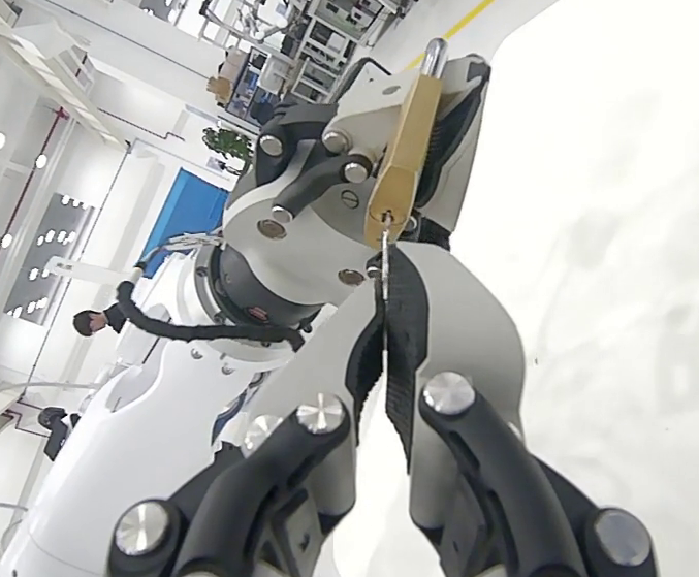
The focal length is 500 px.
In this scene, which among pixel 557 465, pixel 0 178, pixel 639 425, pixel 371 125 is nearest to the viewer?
pixel 371 125

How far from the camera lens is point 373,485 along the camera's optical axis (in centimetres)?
49.5

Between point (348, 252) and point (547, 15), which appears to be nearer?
point (348, 252)

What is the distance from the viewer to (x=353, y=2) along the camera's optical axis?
494.3cm

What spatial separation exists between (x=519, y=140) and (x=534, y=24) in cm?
15.0

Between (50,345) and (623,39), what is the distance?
7.394 meters

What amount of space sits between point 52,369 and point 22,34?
406.9 cm

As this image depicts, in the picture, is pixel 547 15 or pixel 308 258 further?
pixel 547 15

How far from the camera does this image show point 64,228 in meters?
6.392

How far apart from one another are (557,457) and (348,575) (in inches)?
11.29

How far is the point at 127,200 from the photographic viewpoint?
6.521 metres

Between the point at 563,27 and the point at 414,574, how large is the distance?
1.631ft

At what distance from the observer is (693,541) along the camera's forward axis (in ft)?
0.681

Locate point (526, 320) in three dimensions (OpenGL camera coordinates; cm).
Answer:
(13.3, -2.2, -36.2)

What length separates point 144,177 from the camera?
655.1 centimetres

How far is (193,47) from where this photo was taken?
5.168m

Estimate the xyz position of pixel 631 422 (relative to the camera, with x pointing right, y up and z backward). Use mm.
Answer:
(151, -71, -256)

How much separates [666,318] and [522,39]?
14.83 inches

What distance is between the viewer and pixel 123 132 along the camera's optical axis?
6.414 metres

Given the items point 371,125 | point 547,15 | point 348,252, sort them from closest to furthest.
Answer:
point 371,125
point 348,252
point 547,15

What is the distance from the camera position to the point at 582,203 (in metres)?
0.346

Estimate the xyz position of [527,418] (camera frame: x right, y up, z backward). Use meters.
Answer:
(0.120, -0.086, -0.327)

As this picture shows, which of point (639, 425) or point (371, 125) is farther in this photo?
point (639, 425)
